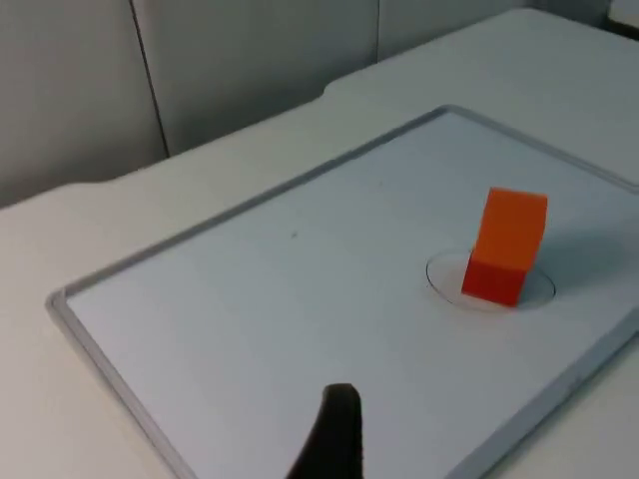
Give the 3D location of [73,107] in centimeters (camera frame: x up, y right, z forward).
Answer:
(17.7, -30.7, 76.0)

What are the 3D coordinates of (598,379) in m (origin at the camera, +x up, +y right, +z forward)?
(-0.107, 0.229, 0.514)

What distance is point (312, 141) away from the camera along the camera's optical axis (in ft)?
2.715

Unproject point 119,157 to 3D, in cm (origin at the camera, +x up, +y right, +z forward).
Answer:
(12.7, -27.6, 83.6)

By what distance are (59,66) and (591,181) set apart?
636 millimetres

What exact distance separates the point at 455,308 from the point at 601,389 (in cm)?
13.6

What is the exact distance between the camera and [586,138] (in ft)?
2.634

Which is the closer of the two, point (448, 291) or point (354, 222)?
point (448, 291)

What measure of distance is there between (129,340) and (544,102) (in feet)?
2.165

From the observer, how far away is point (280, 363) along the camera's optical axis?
1.738 ft

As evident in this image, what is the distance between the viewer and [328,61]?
97.0 cm

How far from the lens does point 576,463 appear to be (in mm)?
459

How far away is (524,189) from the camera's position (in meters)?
0.713

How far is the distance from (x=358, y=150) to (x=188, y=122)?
25.5cm

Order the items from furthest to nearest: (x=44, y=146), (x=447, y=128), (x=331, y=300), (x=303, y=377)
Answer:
(x=447, y=128) → (x=44, y=146) → (x=331, y=300) → (x=303, y=377)

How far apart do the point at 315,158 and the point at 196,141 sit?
206 millimetres

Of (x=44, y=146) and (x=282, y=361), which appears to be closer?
(x=282, y=361)

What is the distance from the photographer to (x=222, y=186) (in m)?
0.752

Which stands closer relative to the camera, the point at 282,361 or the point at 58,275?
the point at 282,361

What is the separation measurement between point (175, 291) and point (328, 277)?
152 mm

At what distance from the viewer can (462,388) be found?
0.505 metres

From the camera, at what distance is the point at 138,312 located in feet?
1.914

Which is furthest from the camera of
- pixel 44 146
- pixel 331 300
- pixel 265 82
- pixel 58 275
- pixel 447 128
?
pixel 265 82
